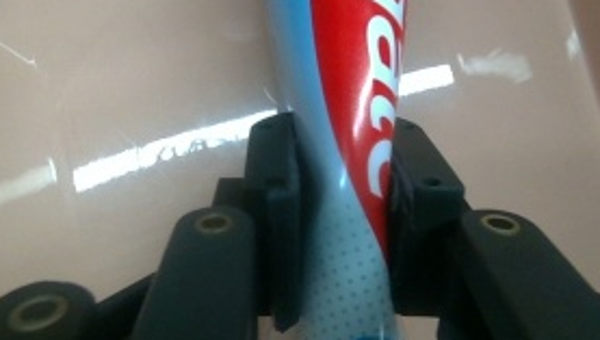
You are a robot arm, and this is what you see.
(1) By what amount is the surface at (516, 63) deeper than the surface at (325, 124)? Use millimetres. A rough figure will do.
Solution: 32
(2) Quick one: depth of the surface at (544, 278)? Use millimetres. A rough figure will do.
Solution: 65
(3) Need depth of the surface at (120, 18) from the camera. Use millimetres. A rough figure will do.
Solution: 127
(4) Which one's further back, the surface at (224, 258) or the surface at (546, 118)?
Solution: surface at (546, 118)
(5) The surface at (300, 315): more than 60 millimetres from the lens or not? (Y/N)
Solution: Y
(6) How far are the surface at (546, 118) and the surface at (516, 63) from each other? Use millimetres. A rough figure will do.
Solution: 16
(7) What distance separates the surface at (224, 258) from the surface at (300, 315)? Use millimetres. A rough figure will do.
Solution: 28
